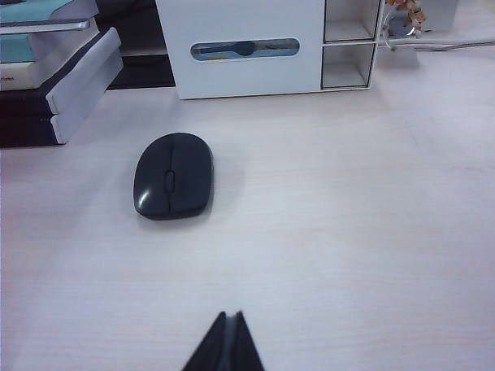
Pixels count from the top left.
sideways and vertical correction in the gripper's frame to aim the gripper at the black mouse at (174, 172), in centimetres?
left by 6.7, down by 7.0

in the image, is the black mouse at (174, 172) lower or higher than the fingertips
higher

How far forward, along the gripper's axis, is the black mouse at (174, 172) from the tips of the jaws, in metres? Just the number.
0.187

